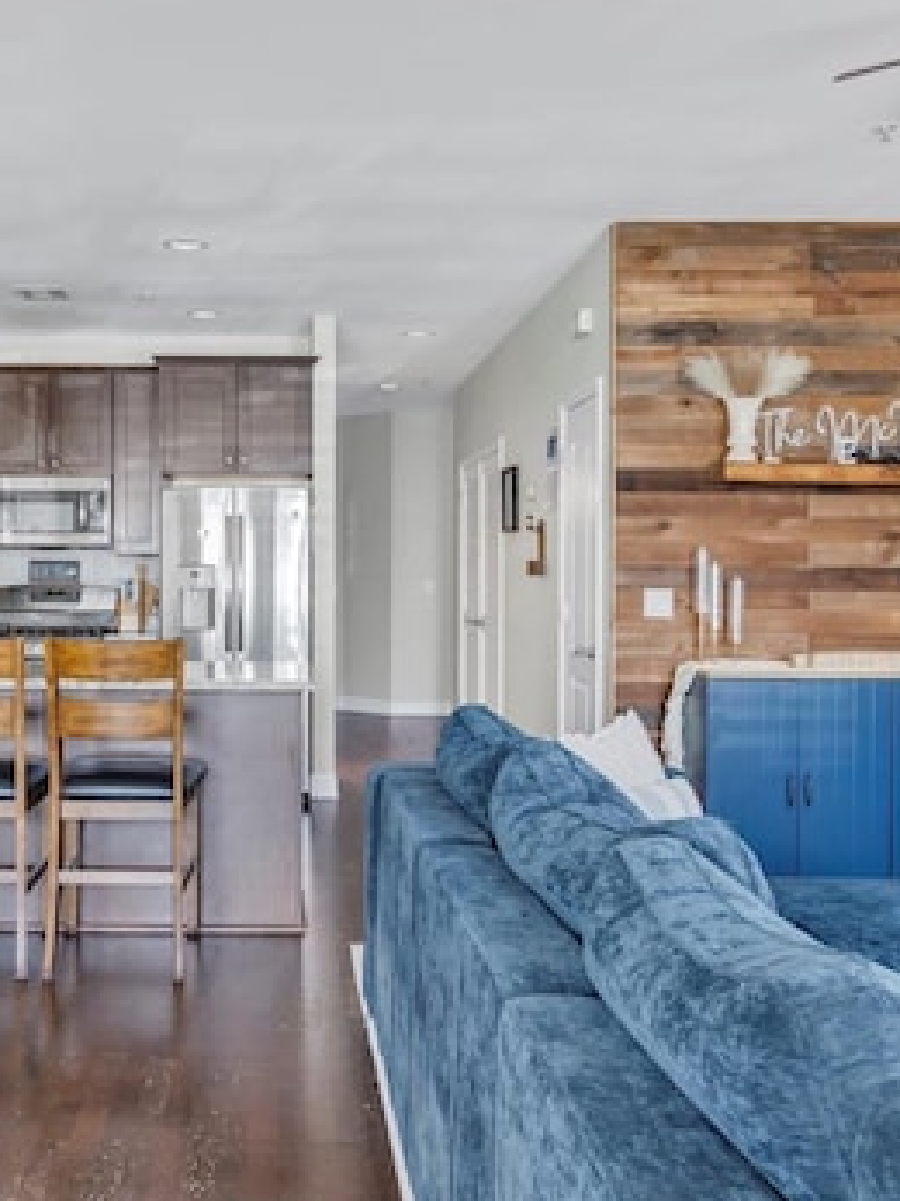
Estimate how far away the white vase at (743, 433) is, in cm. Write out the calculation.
Endpoints: (743, 395), (743, 463)
Actual span ≈ 26.7 cm
Apparent span = 463 − 395 = 68 px
Focal length ≈ 1220 px
Depth = focal length × actual span ÷ apparent span = 1220 × 26.7 ÷ 68 = 479.0 cm
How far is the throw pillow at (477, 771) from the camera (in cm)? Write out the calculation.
Endpoints: (496, 712), (454, 804)
Actual span ≈ 20.6 cm
Apparent span = √((496 − 454)² + (804 − 712)²) = 101 px
Depth = focal length × actual span ÷ apparent span = 1220 × 20.6 ÷ 101 = 248.8 cm
